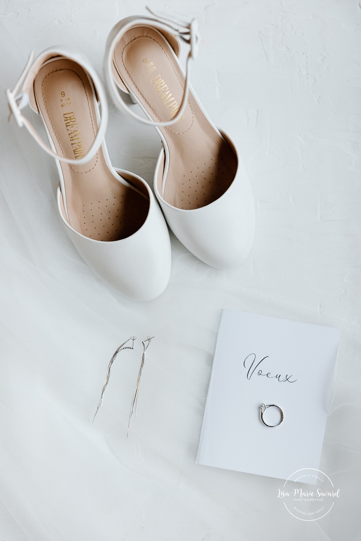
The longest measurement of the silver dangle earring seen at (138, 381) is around 8.8 cm.
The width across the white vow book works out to 10.2 cm.
